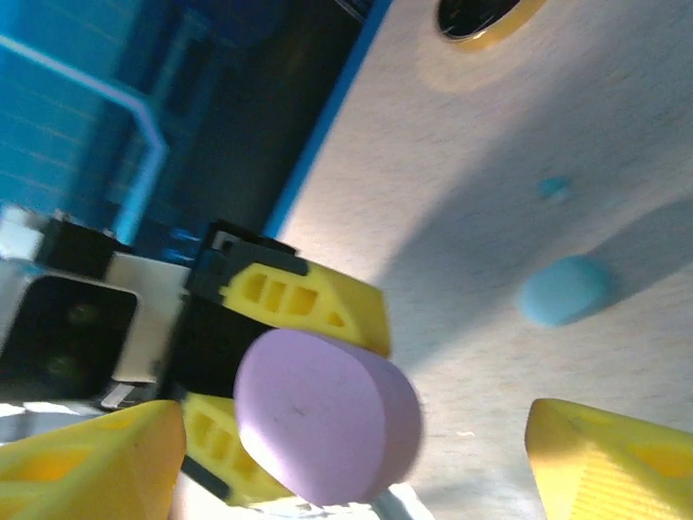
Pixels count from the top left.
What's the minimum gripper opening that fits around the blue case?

In reality, the blue case is 4.0 centimetres wide.

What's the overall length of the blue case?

Tip to tip, the blue case measures about 6.2 centimetres.

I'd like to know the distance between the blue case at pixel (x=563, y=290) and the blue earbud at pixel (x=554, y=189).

As the crow flies, the blue case to the blue earbud is 9.0 centimetres.

